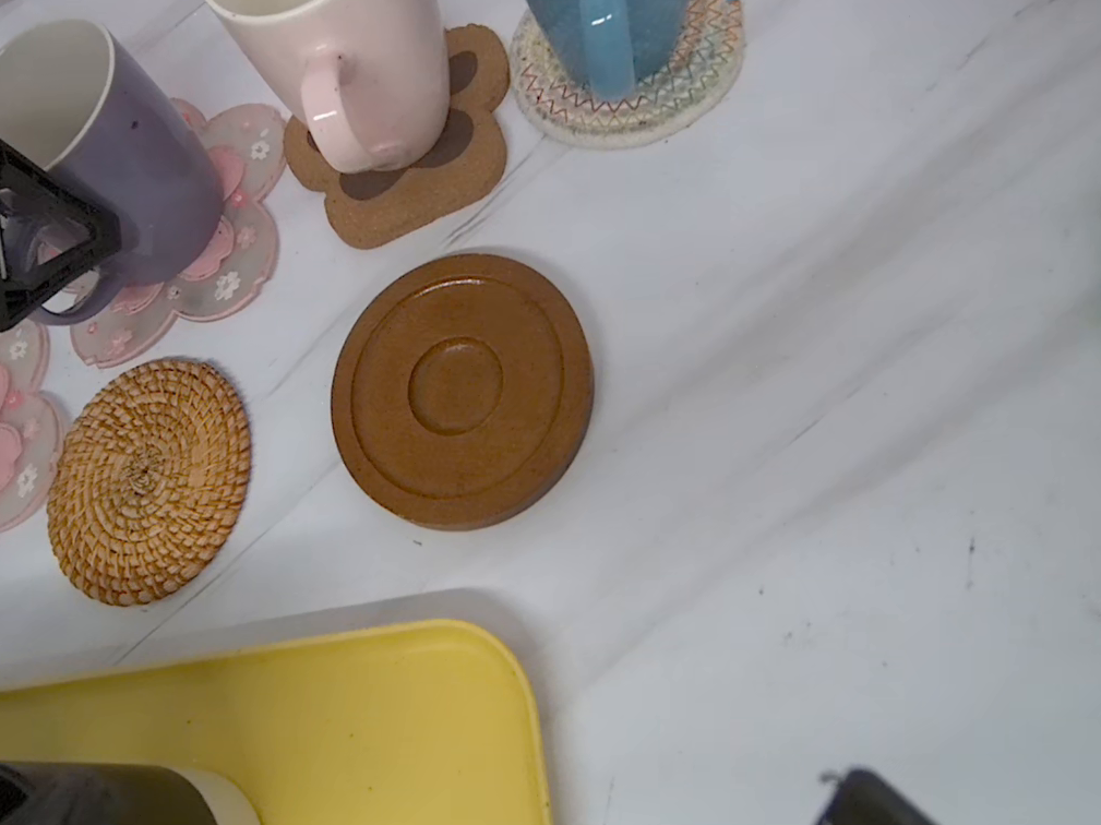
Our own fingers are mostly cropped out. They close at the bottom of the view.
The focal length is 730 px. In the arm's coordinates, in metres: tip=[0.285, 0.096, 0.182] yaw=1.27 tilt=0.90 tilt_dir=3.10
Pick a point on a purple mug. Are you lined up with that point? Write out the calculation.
Purple mug: pixel (129, 151)
Going straight down, the gripper lands at: (607, 752)
Gap right in the image: about -0.174 m
Gap up in the image: about 0.220 m
Image right, in the arm's axes = (cos(yaw), sin(yaw)) = (cos(1.27), sin(1.27)) = (0.296, 0.955)
Image up, in the arm's axes = (-sin(yaw), cos(yaw)) = (-0.955, 0.296)
Move = gap right * image right + gap up * image up = -0.174 * (0.296, 0.955) + 0.220 * (-0.955, 0.296) = (-0.262, -0.101) m
Goal = tip + move = (0.285, 0.096) + (-0.262, -0.101) = (0.023, -0.005) m
Length of the move = sqrt((-0.262)^2 + (-0.101)^2) = 0.281 m
Lined up (within 0.02 m)? 0.281 >= 0.02, so no
